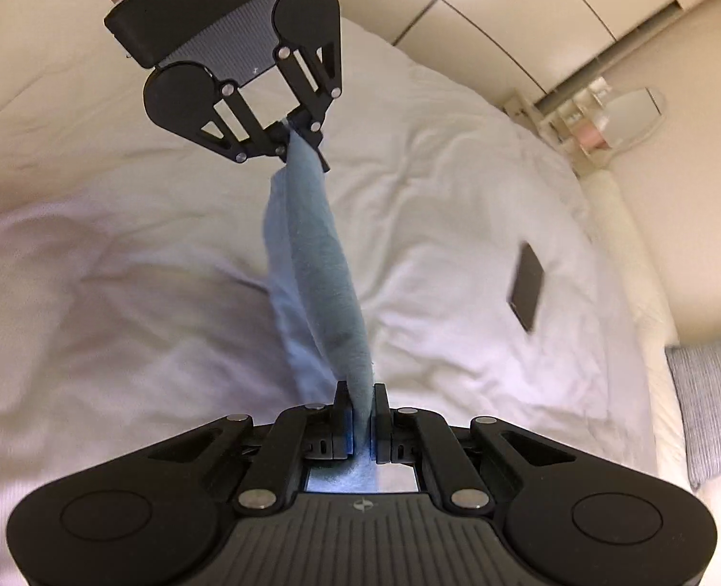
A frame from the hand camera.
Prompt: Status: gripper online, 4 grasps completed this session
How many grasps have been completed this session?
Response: 4 grasps

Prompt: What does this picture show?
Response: Two black grippers hold a piece of light blue fabric between them above a bed with white bedding.

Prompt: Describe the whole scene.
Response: A light blue piece of fabric is stretched between two black grippers over a bed with rumpled white bedding. A dark, flat rectangular object lies on the bedding, and a grey cushion is at the right edge. Pale panels and a small shelf with some items on it are in the background.

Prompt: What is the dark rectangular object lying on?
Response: The white bedding

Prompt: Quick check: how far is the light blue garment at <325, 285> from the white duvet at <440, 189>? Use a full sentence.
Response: The white duvet at <440, 189> lies at a distance from the light blue garment at <325, 285> of about 49.9 centimetres.

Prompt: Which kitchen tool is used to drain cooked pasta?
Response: A colander

